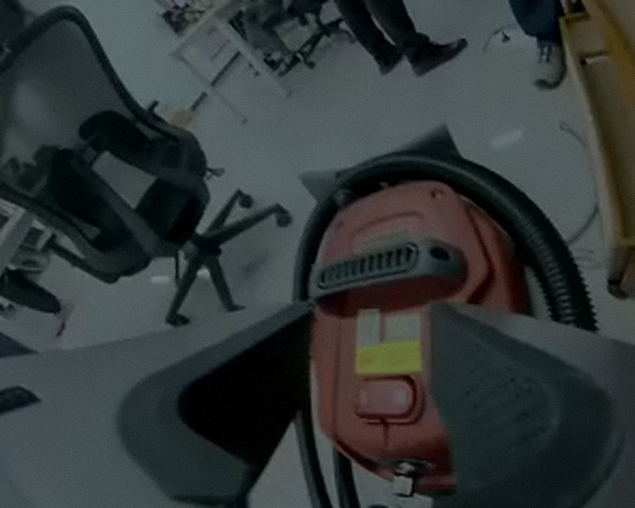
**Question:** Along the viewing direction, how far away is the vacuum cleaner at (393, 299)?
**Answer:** roughly 0.31 metres

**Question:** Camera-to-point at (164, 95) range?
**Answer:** roughly 3.96 metres

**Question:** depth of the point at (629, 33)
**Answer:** roughly 0.20 metres

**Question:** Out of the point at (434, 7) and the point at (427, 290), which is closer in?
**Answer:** the point at (427, 290)

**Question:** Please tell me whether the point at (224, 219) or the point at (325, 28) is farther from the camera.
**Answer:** the point at (325, 28)

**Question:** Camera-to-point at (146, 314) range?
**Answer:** roughly 1.70 metres

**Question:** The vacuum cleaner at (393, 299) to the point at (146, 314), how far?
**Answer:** roughly 1.72 metres

